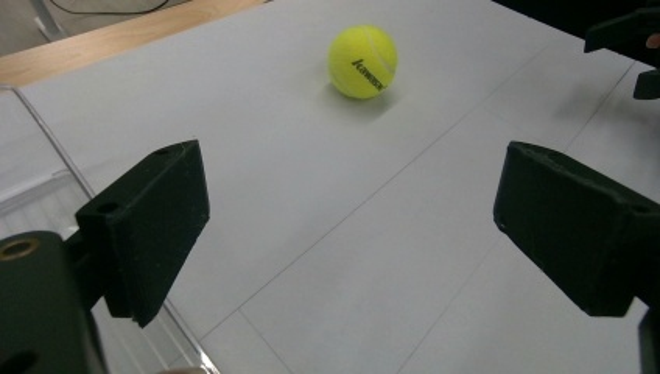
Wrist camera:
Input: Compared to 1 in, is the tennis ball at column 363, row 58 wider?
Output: Yes
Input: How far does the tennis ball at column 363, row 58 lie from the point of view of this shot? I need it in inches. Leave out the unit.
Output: 12
